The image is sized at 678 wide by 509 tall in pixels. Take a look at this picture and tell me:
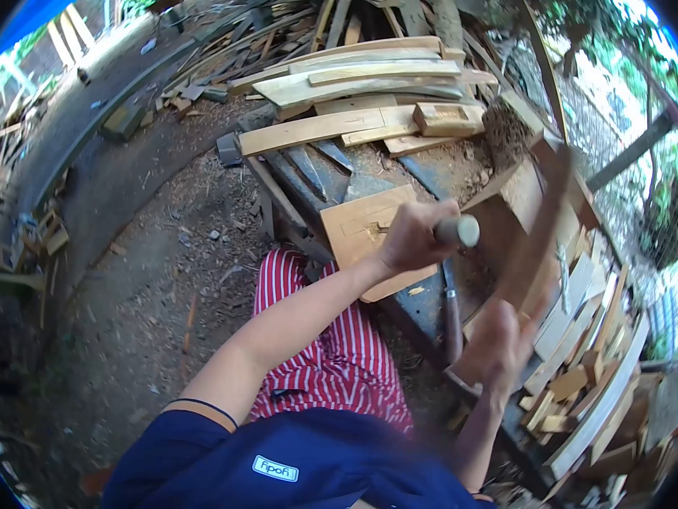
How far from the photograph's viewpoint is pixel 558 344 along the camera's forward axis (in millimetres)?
382

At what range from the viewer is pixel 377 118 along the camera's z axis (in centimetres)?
52.5

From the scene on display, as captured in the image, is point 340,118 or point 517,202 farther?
point 340,118

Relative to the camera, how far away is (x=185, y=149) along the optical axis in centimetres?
116.5

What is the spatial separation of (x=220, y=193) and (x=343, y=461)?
124.5 centimetres

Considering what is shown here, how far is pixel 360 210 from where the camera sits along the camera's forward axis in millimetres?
468

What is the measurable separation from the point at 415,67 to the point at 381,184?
33.0cm

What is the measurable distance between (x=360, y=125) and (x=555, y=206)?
17.56 inches

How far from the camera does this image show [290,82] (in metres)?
0.483

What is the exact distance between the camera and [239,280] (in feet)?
3.594

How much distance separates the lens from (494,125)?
0.491 m

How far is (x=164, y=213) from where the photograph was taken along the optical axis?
1.117 metres

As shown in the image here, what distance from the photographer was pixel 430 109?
496 millimetres

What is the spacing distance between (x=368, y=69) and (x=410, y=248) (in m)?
0.441

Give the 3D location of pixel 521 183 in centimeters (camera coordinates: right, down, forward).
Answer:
(32.5, -12.5, 36.6)

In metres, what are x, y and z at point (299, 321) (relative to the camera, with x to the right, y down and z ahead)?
(-0.044, 0.075, 0.282)

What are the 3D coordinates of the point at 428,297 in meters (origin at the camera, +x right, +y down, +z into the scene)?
(0.174, 0.082, 0.481)

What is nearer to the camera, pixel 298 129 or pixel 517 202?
pixel 517 202

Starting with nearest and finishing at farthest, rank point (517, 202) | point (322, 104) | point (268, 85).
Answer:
point (517, 202) → point (268, 85) → point (322, 104)

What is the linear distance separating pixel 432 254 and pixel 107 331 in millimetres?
1620

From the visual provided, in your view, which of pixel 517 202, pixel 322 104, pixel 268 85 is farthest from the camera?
pixel 322 104

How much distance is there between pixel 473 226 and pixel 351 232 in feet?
0.847
